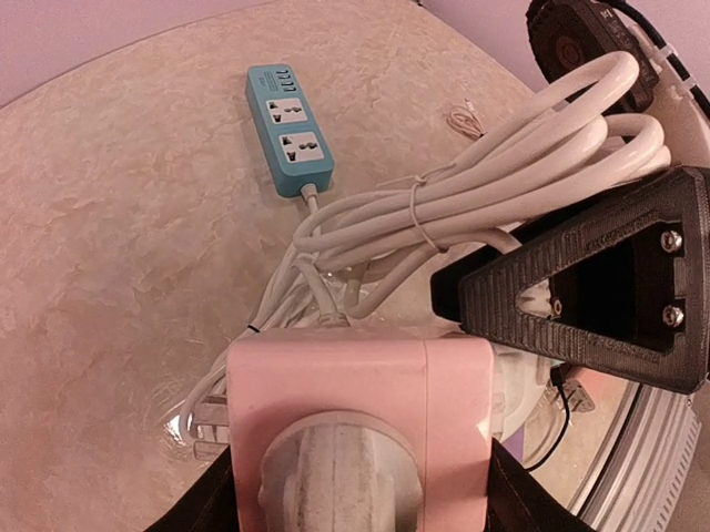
farther of the spot at (331, 67) and the spot at (142, 367) = spot at (331, 67)
the spot at (468, 315) distance from viewpoint (cm) = 10.3
depth to the spot at (210, 252) (cm) = 29.9
the spot at (604, 20) depth (from camera) (cm) = 9.9
the spot at (543, 123) camera distance (cm) = 9.4
the spot at (140, 334) range from camera (cm) = 25.5
point-to-point distance the spot at (142, 367)–the spot at (331, 67) (cm) = 40.0
